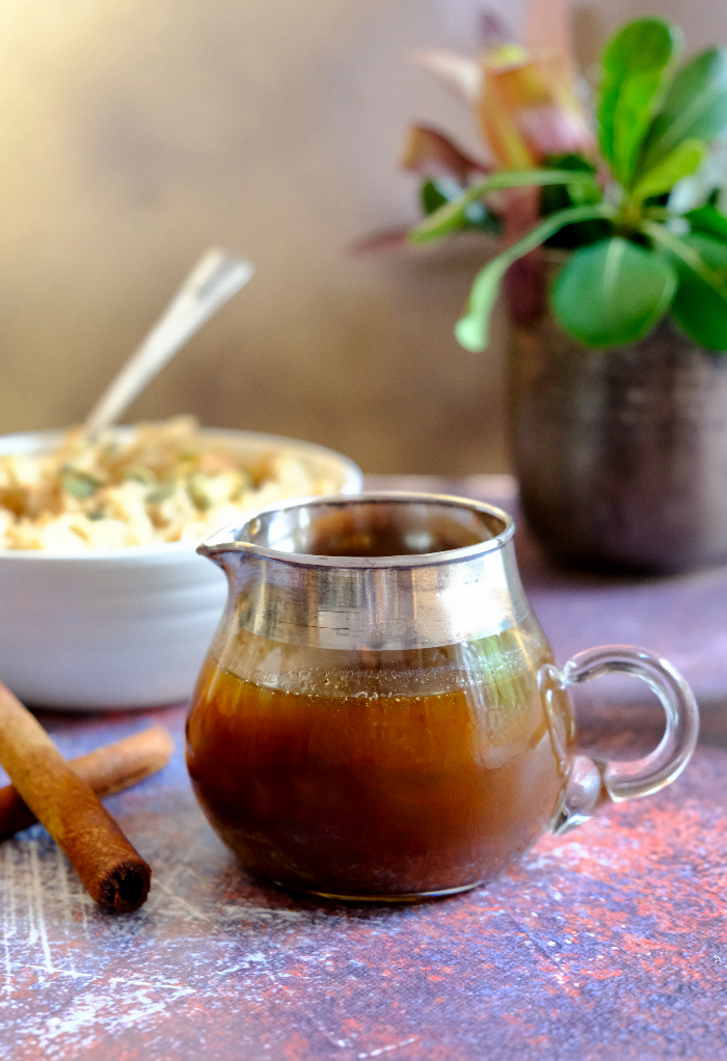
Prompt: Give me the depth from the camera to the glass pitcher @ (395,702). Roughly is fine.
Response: Its depth is about 36 centimeters.

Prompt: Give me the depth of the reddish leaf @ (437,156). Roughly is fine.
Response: Its depth is about 61 centimeters.

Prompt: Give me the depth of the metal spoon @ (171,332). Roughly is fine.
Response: Its depth is about 59 centimeters.

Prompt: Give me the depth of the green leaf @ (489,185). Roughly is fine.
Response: Its depth is about 55 centimeters.

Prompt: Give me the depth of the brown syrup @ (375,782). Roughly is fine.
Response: Its depth is about 36 centimeters.

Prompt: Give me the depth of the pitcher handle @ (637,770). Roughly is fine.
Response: Its depth is about 39 centimeters.

